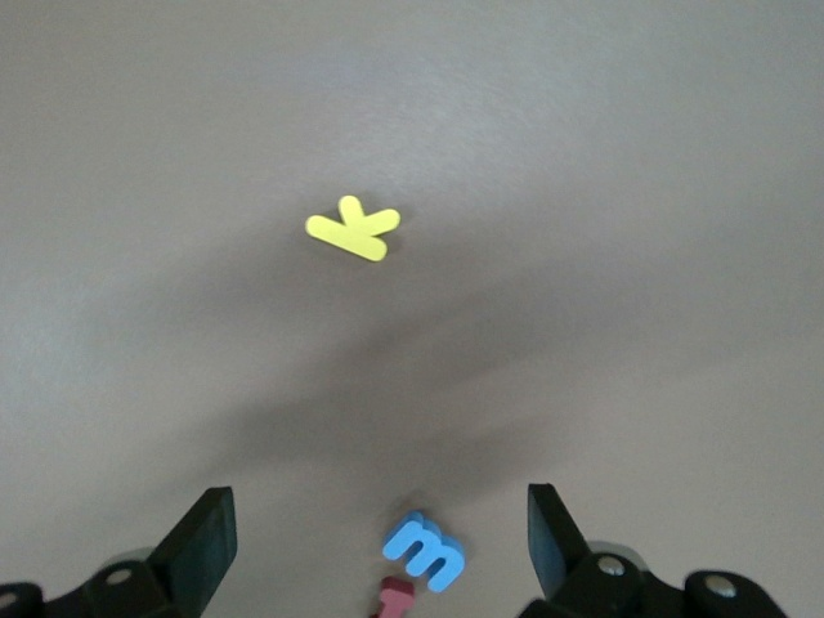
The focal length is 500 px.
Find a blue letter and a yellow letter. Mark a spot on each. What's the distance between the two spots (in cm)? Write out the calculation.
Blue letter: pixel (426, 551), depth ≈ 22.8 cm
Yellow letter: pixel (353, 229), depth ≈ 19.6 cm
Gap across the image ≈ 14.6 cm
Depth gap = 22.8 − 19.6 = 3.2 cm
Straight-line distance = √(gap across the image² + depth gap²) = √(14.6² + 3.2²) = 14.9 cm
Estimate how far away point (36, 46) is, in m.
0.188
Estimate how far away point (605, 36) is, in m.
0.187
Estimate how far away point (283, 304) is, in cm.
21.0
